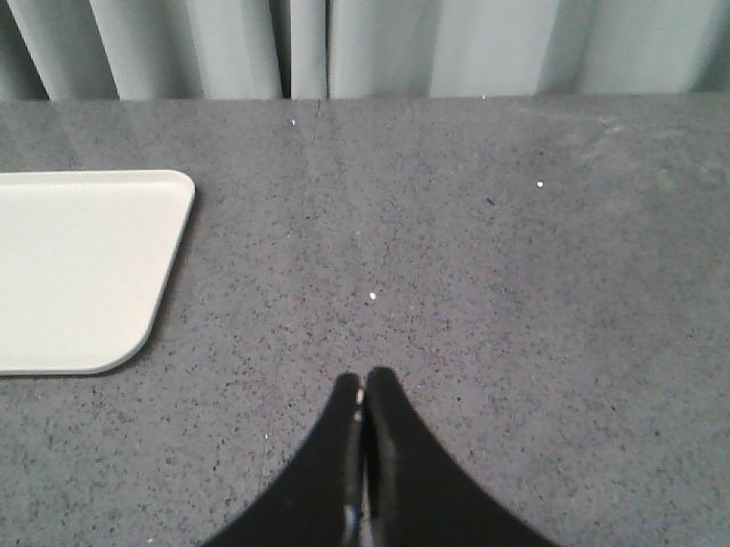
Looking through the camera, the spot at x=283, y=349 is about 39 cm away.
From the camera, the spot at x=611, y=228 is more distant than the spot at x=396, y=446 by 39 cm.
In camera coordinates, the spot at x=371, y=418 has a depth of 9 cm.
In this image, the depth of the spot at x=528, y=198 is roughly 50 cm.
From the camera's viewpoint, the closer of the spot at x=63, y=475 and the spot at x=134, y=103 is the spot at x=63, y=475.
